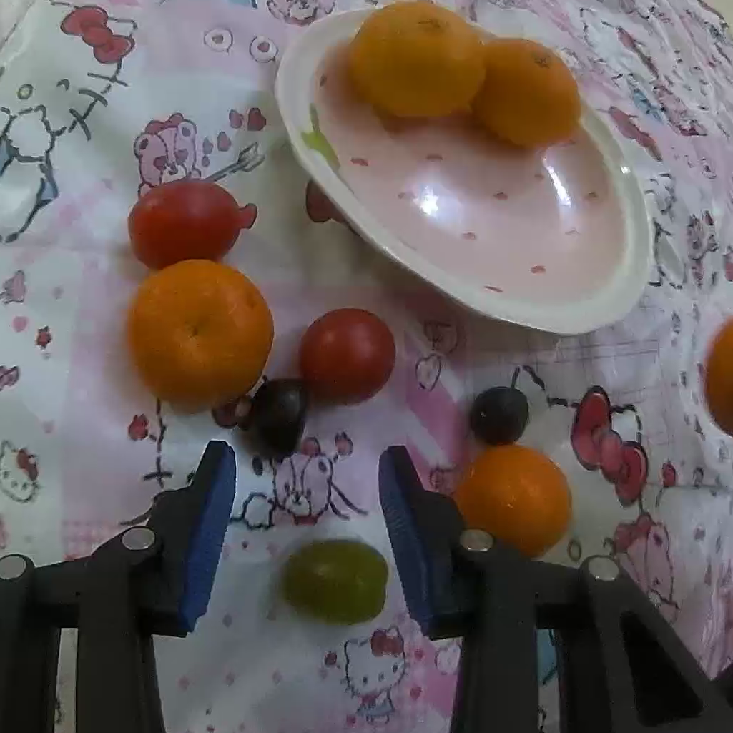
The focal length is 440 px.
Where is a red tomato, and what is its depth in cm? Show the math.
Pixel: (347, 345)
Edges: (299, 355), (395, 355)
Size in the image = 395 − 299 = 96 px
Actual size ≈ 3.0 cm
Depth = focal length × actual size / size in the image = 440 × 3.0 / 96 = 13.8 cm
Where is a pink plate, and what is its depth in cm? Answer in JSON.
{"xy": [538, 239], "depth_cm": 18.4}
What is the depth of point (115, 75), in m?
0.148
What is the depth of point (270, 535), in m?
0.131
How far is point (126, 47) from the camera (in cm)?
15.3
